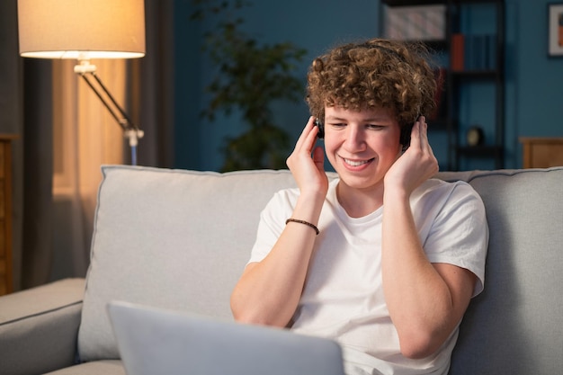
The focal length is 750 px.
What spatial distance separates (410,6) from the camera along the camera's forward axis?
5.15 m

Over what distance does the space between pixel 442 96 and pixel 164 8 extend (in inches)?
75.0

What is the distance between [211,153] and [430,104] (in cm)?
409

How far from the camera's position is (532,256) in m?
1.47

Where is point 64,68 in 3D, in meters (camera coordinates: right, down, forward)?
(-1.11, -0.61, 3.83)

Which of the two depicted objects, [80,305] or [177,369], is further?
[80,305]

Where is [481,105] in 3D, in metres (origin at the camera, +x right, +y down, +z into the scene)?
(1.37, -0.56, 5.12)

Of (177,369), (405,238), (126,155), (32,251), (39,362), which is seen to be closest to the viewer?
(177,369)

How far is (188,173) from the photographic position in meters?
1.92

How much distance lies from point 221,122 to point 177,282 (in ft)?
12.6

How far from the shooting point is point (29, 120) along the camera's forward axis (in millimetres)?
3531

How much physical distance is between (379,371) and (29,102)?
2.70 m

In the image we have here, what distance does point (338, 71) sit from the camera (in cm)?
146

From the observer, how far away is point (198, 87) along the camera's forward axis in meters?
5.54

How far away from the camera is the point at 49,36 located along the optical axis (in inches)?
84.0

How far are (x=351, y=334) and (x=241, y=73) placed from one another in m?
3.60

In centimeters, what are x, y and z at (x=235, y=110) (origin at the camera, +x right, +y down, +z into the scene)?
(-34, -57, 552)

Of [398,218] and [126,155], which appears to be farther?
[126,155]

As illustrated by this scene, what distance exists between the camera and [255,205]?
1.74 m

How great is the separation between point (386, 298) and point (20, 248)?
243 cm

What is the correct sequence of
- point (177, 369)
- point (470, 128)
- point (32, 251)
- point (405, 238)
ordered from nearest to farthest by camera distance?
point (177, 369)
point (405, 238)
point (32, 251)
point (470, 128)

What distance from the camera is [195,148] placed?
5516 mm
